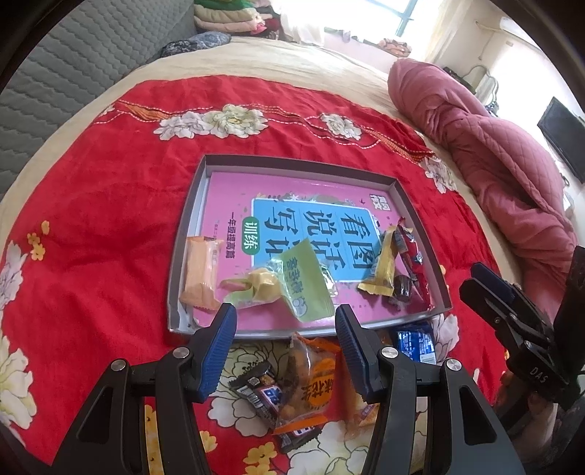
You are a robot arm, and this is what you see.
Q1. Taking the orange biscuit pack at pixel (201, 274) as the reference, how far behind it is pixel (426, 194) in depth in centimeters? Use a full sentence.
A1. Behind the orange biscuit pack at pixel (201, 274), at a greater camera distance, sits pixel (426, 194), by 19.2cm.

Q2. Taking the blue packet at pixel (417, 345) as the reference, how far behind it is the red stick pack at pixel (411, 255) in depth in centimeters? Use a full sentence.
A2. Behind the blue packet at pixel (417, 345), at a greater camera distance, sits the red stick pack at pixel (411, 255), by 3.2cm.

Q3. Taking the red blanket at pixel (109, 227) as the reference, how far behind it is pixel (446, 320) in depth in centimeters? Use a full sentence.
A3. Behind the red blanket at pixel (109, 227), at a greater camera distance, sits pixel (446, 320), by 3.4cm.

Q4. quick q: the green packet at pixel (303, 281) farther from cam than the orange packet at pixel (311, 380)? True or false?
A4. true

Q5. Find the real distance, not the image one, between the black wrapper at pixel (255, 393) and the orange biscuit pack at pixel (201, 274). Measure in centimeters. Use a full sentence.
A5. The black wrapper at pixel (255, 393) and the orange biscuit pack at pixel (201, 274) are 11.3cm apart.

Q6. What's the distance to the tray at pixel (190, 227) from the camera position in centimeters? Use a full sentence.
A6. Looking through the camera, the tray at pixel (190, 227) is about 22.5cm away.

